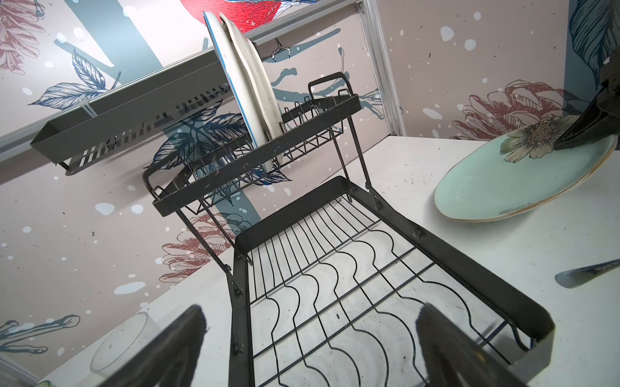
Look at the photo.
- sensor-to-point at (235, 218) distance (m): 0.649
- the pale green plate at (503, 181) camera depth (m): 0.330
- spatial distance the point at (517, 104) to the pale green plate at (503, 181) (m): 0.276
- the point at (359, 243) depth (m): 0.384
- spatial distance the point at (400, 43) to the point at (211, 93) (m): 0.548
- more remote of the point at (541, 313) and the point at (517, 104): point at (517, 104)
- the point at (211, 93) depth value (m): 0.423
